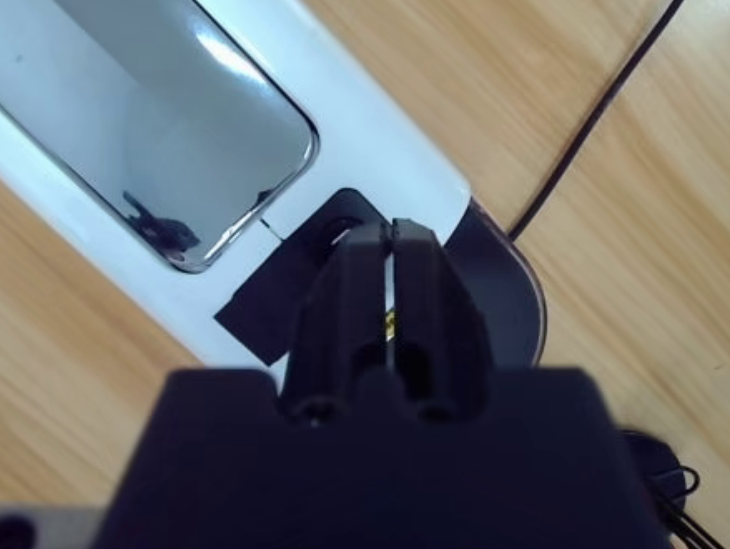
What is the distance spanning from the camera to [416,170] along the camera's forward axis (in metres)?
0.131

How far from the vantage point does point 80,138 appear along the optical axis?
0.115 metres

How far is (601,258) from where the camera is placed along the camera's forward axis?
0.351 m

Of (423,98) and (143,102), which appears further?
(423,98)

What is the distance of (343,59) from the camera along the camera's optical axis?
13.5 cm

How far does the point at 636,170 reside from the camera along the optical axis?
342mm

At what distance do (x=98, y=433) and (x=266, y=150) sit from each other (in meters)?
0.313

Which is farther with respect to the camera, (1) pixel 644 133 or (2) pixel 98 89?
(1) pixel 644 133

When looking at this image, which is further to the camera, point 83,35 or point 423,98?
point 423,98

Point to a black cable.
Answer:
(631, 64)

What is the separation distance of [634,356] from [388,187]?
12.58 inches

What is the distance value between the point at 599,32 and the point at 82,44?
331mm

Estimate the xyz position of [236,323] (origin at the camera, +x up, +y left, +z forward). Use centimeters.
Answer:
(-1.2, 3.2, 12.5)

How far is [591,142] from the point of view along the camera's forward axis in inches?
13.29

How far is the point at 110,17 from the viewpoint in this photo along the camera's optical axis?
0.111 meters

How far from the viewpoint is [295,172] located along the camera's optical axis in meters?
0.118

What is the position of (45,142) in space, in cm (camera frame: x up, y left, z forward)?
(3.1, 7.4, 11.6)

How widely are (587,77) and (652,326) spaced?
0.187m
